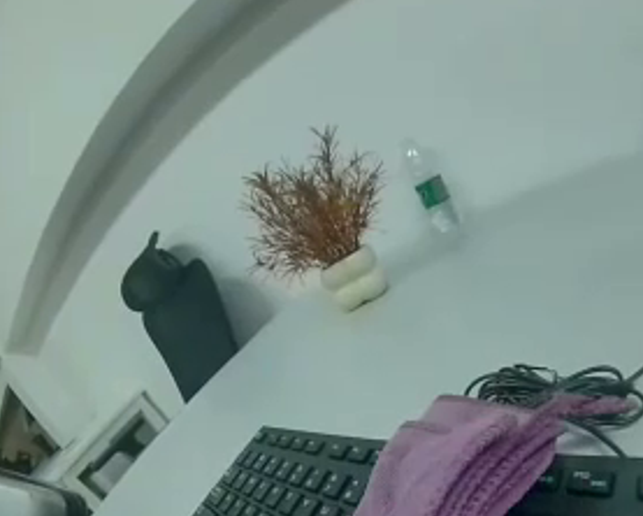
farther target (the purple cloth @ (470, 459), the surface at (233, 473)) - the surface at (233, 473)
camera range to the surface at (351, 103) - 33.4 inches
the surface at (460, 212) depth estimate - 31.2 inches
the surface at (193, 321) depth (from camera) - 44.1 inches
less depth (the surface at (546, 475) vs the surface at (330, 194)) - the surface at (546, 475)
